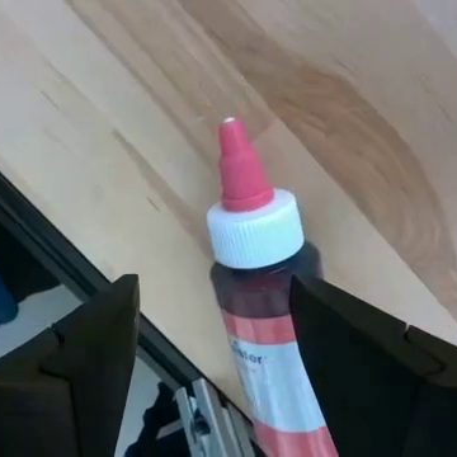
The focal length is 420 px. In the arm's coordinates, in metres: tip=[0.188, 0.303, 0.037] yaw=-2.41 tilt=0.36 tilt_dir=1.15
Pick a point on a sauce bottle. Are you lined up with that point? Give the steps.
Sauce bottle: pixel (257, 274)
Going straight down, the gripper lands at: (237, 266)
Error right in the image ≈ 0.006 m
Error up in the image ≈ -0.001 m
Image right, in the arm's axes = (cos(yaw), sin(yaw)) = (cos(-2.41), sin(-2.41)) = (-0.744, -0.668)
Image up, in the arm's axes = (-sin(yaw), cos(yaw)) = (0.668, -0.744)
Move = error right × image right + error up × image up = 0.006 × (-0.744, -0.668) + (-0.001) × (0.668, -0.744) = (-0.005, -0.003) m
Target = tip + move = (0.188, 0.303) + (-0.005, -0.003) = (0.183, 0.300) m
Distance to move = √((-0.005)² + (-0.003)²) = 0.006 m
Lined up (within 0.02 m)? 0.006 < 0.02, so yes
